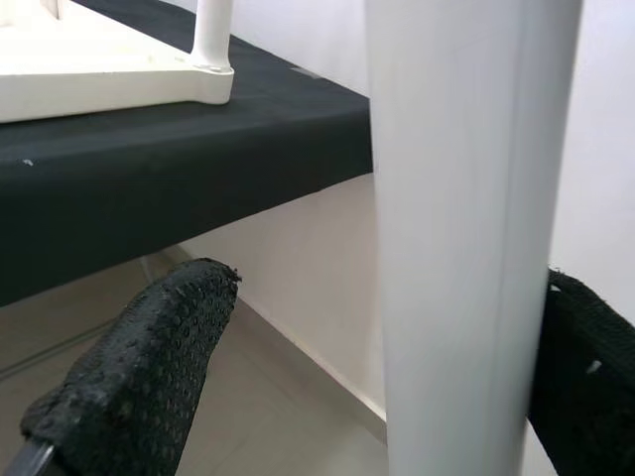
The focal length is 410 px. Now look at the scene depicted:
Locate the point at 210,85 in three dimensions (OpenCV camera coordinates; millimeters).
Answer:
(-107, -151, 394)

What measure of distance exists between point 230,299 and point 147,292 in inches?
0.86

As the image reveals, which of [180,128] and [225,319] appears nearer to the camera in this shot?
[225,319]

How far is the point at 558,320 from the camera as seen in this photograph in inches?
2.88

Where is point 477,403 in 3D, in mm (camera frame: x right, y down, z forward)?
(29, 30, 73)

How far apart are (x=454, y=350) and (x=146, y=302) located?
5.5 centimetres

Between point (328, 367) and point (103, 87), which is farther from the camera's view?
point (328, 367)

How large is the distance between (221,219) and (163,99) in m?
0.119

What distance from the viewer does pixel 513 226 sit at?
0.207 feet

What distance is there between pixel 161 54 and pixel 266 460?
800mm

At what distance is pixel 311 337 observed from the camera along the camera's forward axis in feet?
2.982

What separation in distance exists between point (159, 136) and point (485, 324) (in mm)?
307

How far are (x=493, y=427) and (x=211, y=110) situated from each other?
379mm

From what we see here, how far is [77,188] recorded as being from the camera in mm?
259

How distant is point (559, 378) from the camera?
0.071 m

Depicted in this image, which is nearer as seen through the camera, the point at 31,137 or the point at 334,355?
the point at 31,137

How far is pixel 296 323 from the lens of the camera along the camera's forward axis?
91.9 centimetres

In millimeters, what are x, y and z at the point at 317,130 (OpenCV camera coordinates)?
(-3, -122, 453)

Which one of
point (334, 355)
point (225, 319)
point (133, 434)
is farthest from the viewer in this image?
point (334, 355)

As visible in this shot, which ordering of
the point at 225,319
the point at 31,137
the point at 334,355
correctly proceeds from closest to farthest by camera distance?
the point at 225,319 < the point at 31,137 < the point at 334,355

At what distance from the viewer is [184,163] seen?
0.322m

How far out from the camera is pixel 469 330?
69mm

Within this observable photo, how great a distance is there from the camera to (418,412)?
78 millimetres
